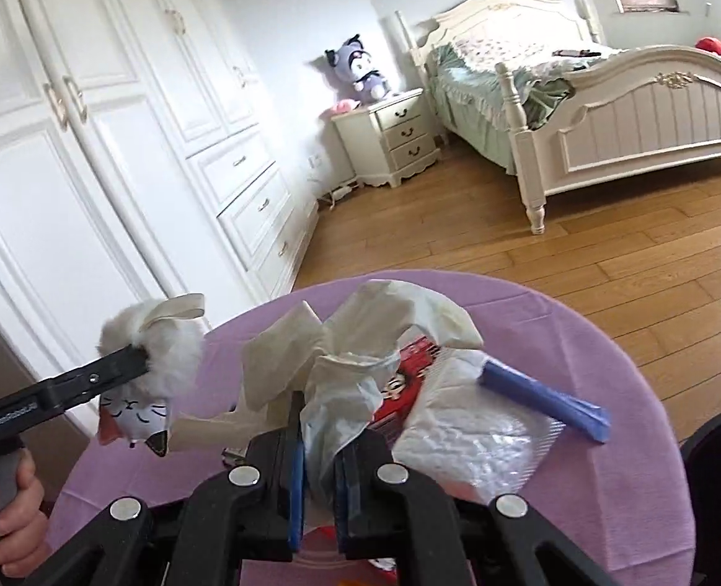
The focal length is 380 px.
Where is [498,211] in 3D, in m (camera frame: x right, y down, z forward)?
(0.682, -0.402, 1.769)

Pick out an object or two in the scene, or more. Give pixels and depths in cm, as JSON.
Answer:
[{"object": "blue stick", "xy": [544, 397], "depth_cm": 21.5}, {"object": "red wrapper", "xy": [410, 384], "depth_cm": 26.3}]

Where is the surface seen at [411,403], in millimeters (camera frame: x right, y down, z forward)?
(35, 73, 248)

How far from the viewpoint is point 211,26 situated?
5.088 ft

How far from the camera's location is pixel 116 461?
0.325m

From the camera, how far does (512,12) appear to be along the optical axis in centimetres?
249.1

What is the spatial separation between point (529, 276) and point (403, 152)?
1648mm

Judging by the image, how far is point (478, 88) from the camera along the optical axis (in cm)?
161.7

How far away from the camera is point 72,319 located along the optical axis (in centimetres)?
60.4

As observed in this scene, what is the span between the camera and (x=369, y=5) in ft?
8.496

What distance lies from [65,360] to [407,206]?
1.960m

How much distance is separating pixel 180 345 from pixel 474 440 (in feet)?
0.604

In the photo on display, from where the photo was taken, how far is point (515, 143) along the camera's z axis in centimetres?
129.3

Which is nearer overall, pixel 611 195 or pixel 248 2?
pixel 611 195

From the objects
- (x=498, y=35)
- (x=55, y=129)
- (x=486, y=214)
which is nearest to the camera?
(x=55, y=129)

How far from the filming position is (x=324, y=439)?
0.094 m

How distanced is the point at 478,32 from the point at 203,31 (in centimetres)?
233.4

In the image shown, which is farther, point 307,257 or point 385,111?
point 385,111
